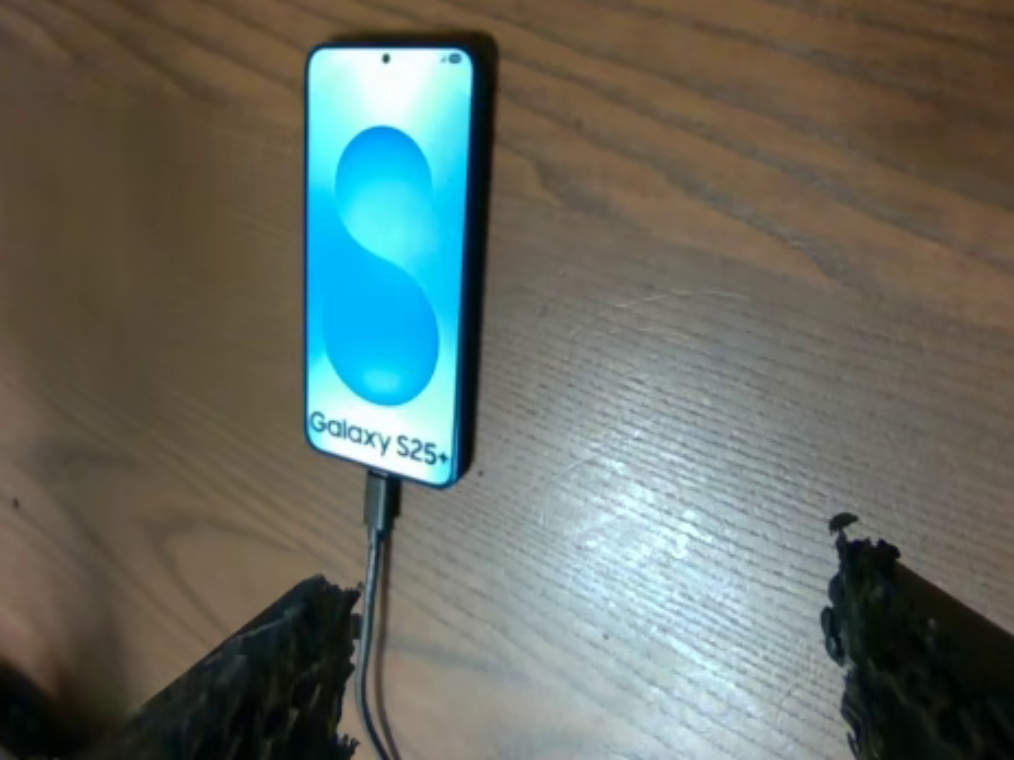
How far does the phone lie from the point of view of this shot (inches)? Digits only. 9.5
If you measured the phone with a tape, what would you get along its longest side (inches)? Digits only. 6.2
